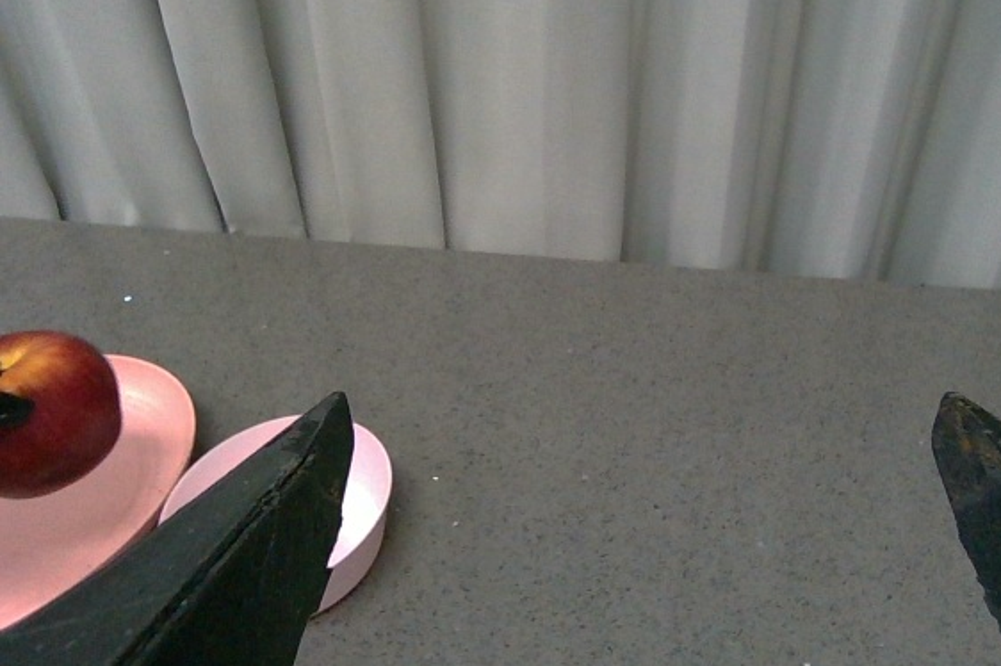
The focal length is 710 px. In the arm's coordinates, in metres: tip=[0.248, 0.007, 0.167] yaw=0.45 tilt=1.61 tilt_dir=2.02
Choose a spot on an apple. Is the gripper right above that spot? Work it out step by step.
Apple: pixel (56, 410)
Where the gripper would land: below the picture
Offset right in the picture: about -0.278 m
Offset up in the picture: about 0.204 m
Picture right, in the arm's axes = (cos(yaw), sin(yaw)) = (cos(0.45), sin(0.45)) = (0.900, 0.435)
Picture up, in the arm's axes = (-sin(yaw), cos(yaw)) = (-0.435, 0.900)
Move = offset right * picture right + offset up * picture up = -0.278 * (0.900, 0.435) + 0.204 * (-0.435, 0.900) = (-0.339, 0.063) m
New position = tip + move = (0.248, 0.007) + (-0.339, 0.063) = (-0.091, 0.070) m
Length of the move = sqrt((-0.339)^2 + 0.063^2) = 0.345 m
Lined up (within 0.02 m)? 0.345 >= 0.02, so no
